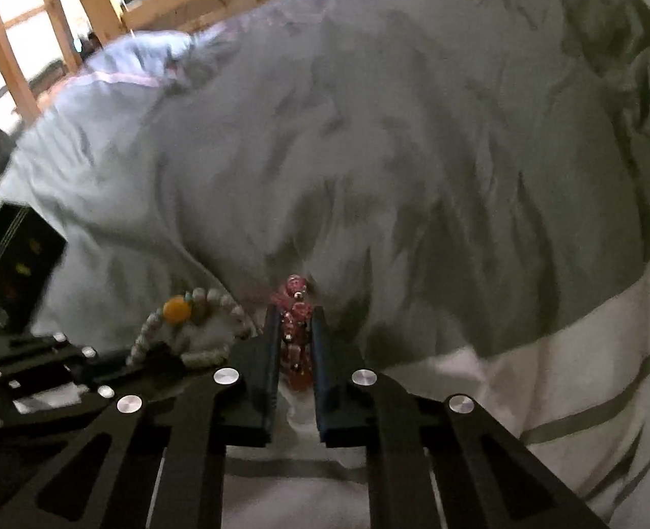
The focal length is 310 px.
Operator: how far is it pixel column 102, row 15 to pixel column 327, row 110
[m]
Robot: Estimated: 0.879 meters.
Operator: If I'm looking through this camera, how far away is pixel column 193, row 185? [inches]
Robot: Roughly 8.8 inches.
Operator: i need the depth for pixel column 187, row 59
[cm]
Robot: 44.5 centimeters.
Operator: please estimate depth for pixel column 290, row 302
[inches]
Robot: Roughly 4.8 inches from the viewpoint.
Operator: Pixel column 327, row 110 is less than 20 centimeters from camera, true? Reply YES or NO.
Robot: NO
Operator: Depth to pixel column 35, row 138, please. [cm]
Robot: That's 33.1 centimeters.
